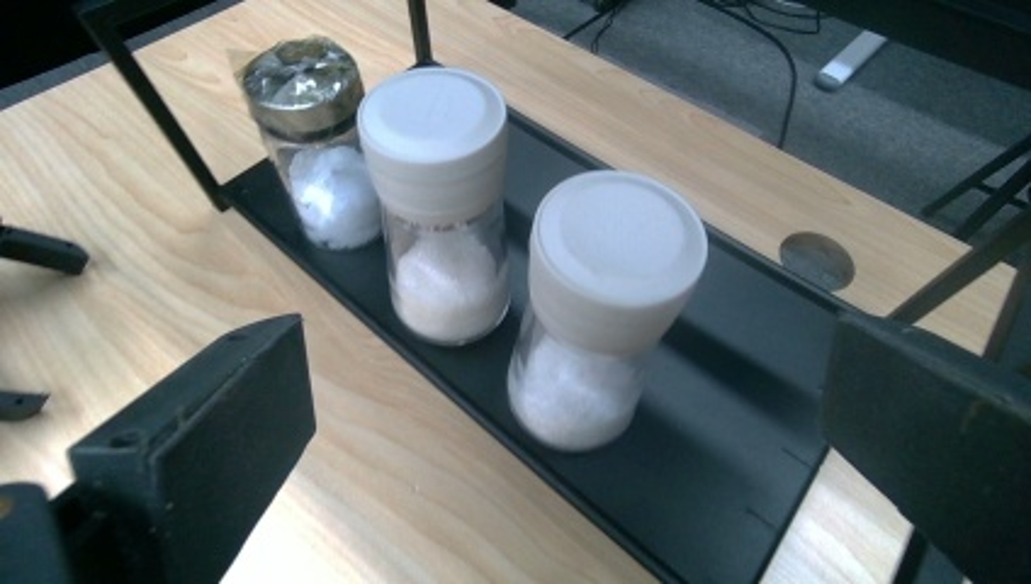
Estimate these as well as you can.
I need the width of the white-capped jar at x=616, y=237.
Roughly 0.056 metres.
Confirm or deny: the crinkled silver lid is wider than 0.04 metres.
Yes.
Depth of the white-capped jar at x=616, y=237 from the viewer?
Roughly 0.194 metres.
